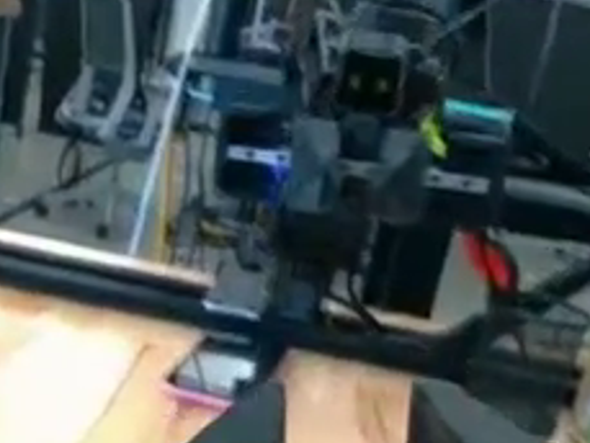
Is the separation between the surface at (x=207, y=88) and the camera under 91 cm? nope
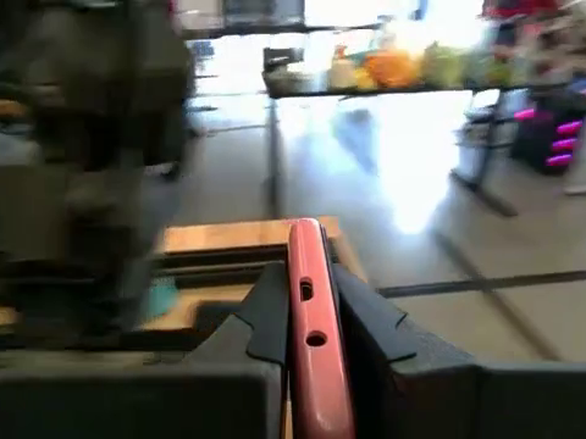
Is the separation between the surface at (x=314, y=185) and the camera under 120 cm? nope
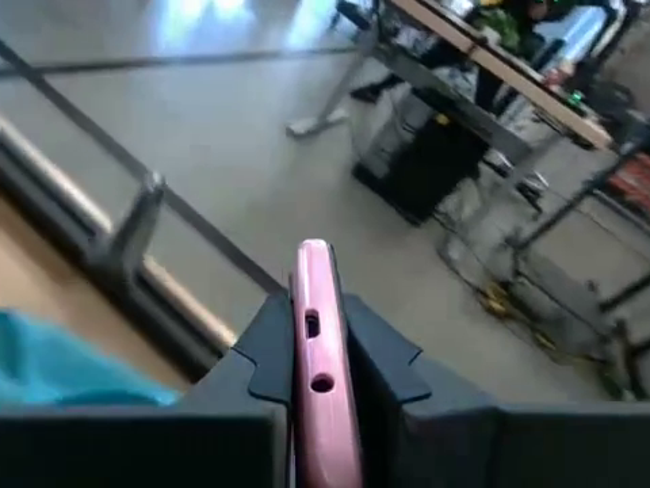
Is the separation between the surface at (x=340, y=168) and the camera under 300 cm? yep
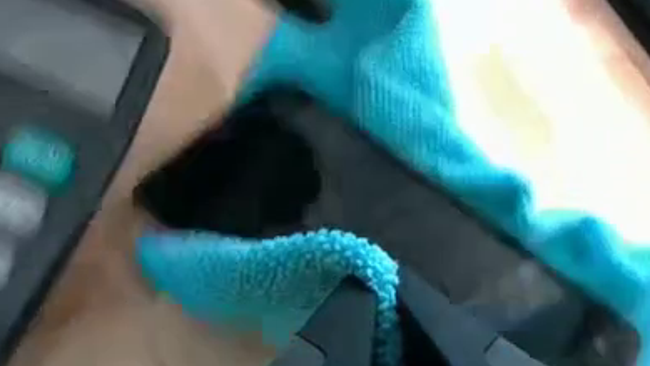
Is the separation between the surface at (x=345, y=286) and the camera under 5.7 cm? nope
